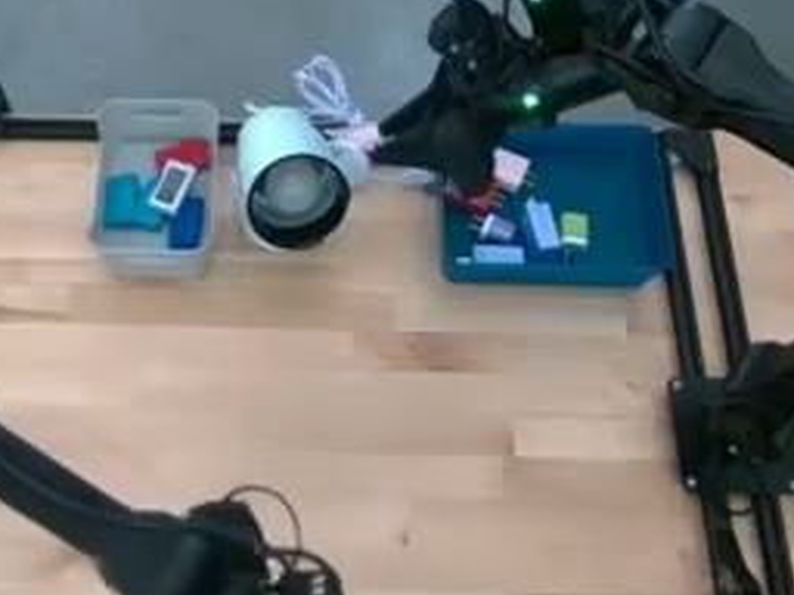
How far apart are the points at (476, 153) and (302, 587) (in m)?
0.380
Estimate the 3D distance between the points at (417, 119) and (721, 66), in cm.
25.0
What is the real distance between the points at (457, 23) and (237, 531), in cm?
44.1
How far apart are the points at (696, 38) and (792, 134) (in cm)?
9.0
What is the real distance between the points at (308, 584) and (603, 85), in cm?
45.7
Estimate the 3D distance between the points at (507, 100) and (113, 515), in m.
0.419
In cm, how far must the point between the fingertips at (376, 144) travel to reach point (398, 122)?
2.9
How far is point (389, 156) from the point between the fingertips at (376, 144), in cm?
3.5
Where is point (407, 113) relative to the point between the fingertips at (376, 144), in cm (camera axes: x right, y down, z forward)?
2.6, -2.7, 0.4
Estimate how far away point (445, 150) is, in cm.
71.2
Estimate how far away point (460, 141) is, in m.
0.706
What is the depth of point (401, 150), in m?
0.787
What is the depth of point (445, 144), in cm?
70.9
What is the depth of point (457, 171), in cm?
72.1
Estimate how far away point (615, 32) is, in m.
0.678
